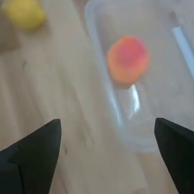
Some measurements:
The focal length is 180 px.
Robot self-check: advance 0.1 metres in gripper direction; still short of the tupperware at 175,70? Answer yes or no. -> yes
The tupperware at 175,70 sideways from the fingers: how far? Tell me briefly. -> About 0.10 metres right.
